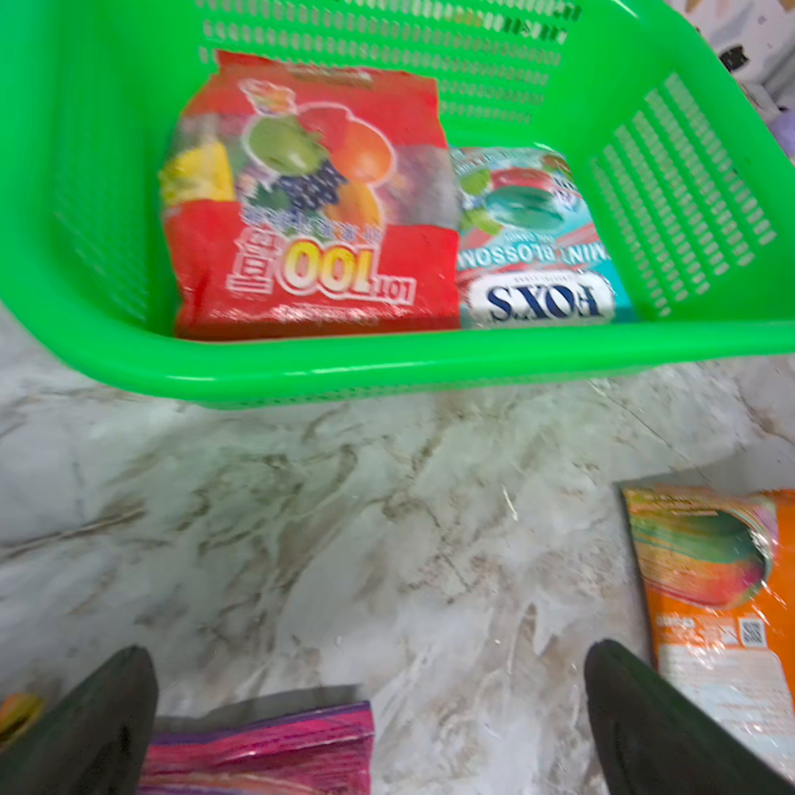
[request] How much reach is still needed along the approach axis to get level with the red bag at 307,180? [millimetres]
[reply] around 159 mm
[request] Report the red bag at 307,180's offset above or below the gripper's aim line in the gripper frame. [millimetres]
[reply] up: 85 mm
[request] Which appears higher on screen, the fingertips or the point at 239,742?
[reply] the fingertips
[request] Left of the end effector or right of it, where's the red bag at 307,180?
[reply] left
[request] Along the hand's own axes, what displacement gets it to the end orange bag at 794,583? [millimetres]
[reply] right: 193 mm, down: 68 mm, forward: 86 mm
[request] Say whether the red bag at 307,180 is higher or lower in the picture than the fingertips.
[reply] higher
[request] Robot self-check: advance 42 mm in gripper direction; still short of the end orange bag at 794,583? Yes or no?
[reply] yes
